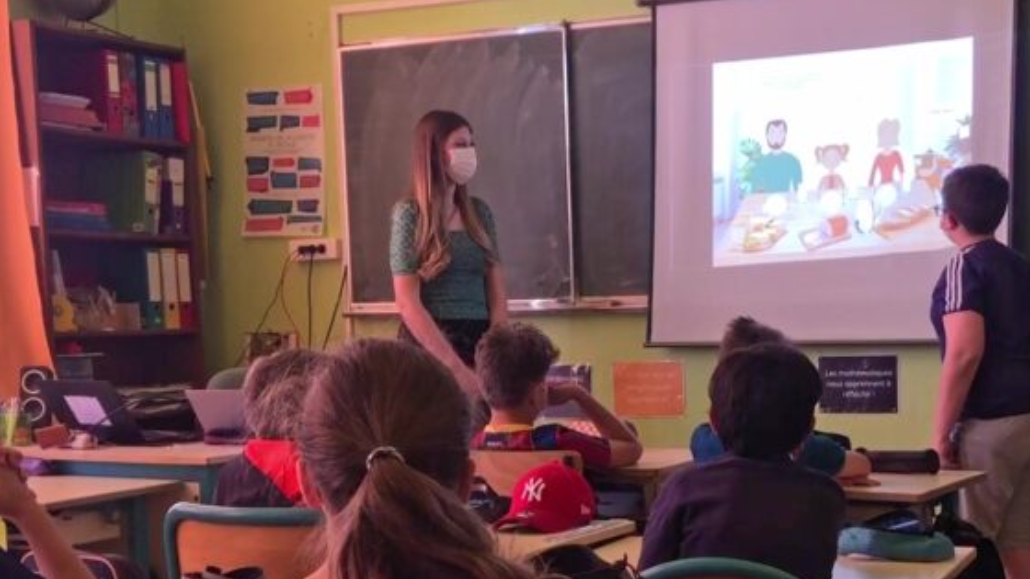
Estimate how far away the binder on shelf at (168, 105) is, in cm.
600.8
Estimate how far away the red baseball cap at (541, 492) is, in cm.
291.0
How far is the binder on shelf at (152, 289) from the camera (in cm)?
603.1
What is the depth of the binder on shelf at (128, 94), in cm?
584.0
